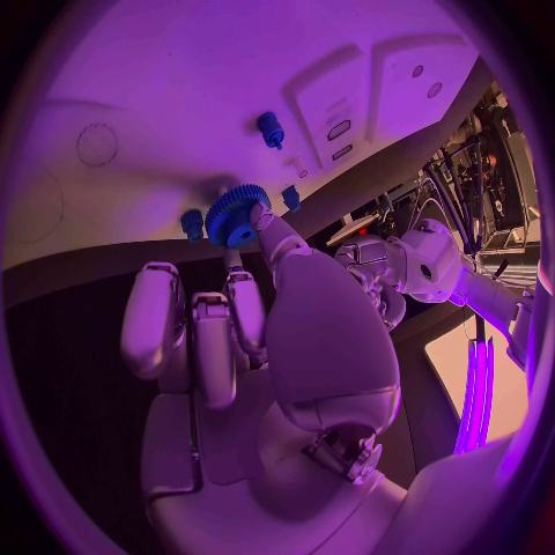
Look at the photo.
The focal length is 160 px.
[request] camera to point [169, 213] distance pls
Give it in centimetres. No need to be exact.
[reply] 12 centimetres.
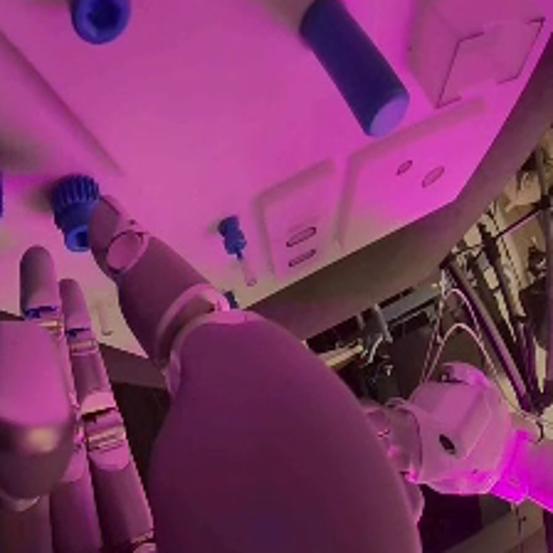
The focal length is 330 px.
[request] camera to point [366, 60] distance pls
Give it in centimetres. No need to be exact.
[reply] 10 centimetres.
